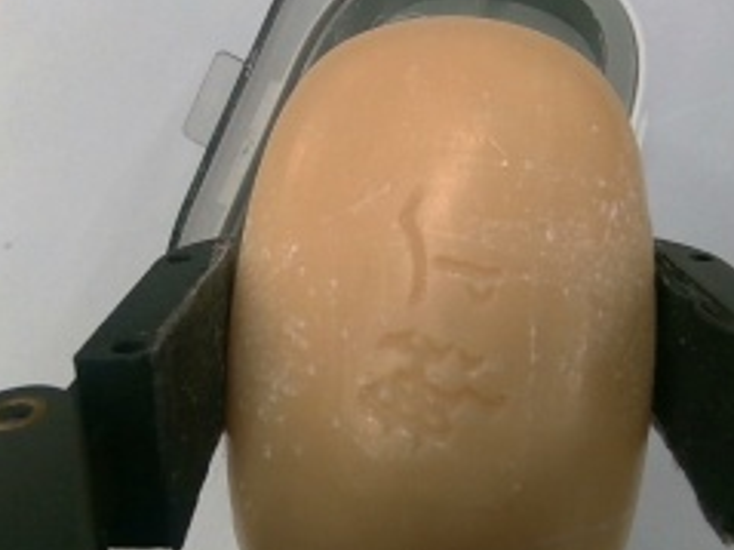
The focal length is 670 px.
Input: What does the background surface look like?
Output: It is a plain, smooth, whitish surface.
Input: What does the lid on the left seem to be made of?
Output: It seems to be made of clear plastic.
Input: What's the camera's distance to the surface at x=409, y=517, in metres? Answer in a sentence.
Output: Its depth is about 0.076 metres.
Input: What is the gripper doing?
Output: It seems to be holding a bar of soap between its jaws, above or near an open container.
Input: is the soap @ x=440, y=348 closer than 0.055 metres to the camera
Output: no
